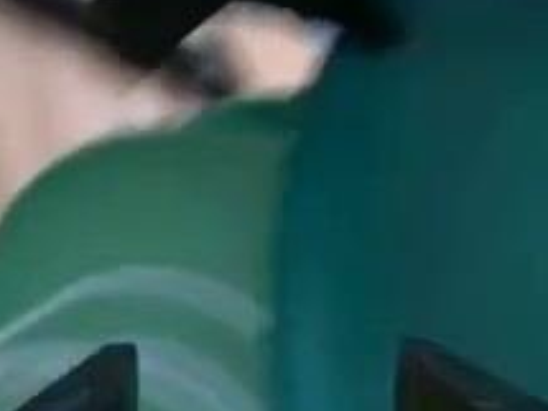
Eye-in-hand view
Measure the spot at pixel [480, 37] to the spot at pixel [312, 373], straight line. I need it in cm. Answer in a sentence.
The actual distance between the spot at pixel [480, 37] and the spot at pixel [312, 373] is close to 13.6 cm.

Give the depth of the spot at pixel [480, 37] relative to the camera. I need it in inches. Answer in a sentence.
The spot at pixel [480, 37] appears at a camera distance of 11.4 in.

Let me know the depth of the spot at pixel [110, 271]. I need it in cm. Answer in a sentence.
Relative to the camera, the spot at pixel [110, 271] sits at a depth of 37.9 cm.

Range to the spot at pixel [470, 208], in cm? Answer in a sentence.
Looking through the camera, the spot at pixel [470, 208] is about 29.4 cm away.

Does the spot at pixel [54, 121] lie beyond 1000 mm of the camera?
Nope

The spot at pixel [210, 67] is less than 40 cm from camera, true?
Nope

